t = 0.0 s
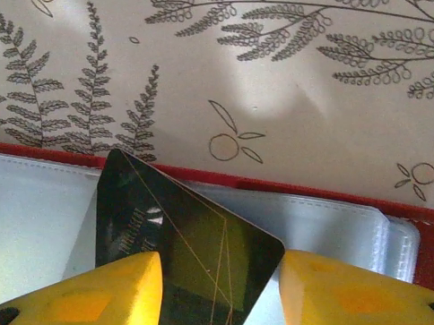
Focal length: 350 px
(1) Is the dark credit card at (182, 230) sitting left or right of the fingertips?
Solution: left
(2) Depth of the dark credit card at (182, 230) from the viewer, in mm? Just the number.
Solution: 92
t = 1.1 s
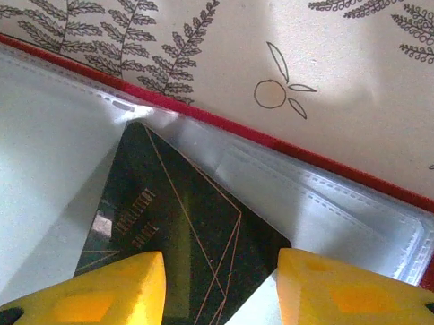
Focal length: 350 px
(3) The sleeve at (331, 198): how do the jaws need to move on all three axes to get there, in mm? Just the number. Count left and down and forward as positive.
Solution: [-28, -19, 5]
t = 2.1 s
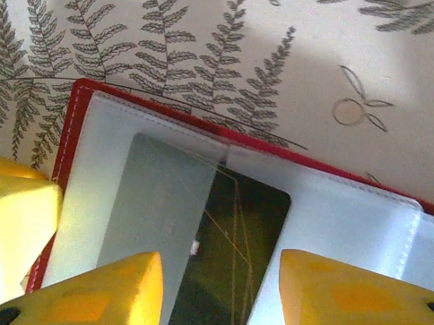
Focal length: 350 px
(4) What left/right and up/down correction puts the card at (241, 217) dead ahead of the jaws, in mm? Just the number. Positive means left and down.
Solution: [-6, -5]
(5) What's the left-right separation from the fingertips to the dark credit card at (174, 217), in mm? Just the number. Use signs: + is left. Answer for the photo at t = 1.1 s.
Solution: 12
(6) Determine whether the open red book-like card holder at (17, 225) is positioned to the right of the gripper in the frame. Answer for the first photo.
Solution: Nope.
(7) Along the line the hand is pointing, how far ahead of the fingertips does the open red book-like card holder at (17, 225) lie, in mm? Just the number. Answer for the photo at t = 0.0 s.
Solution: 20
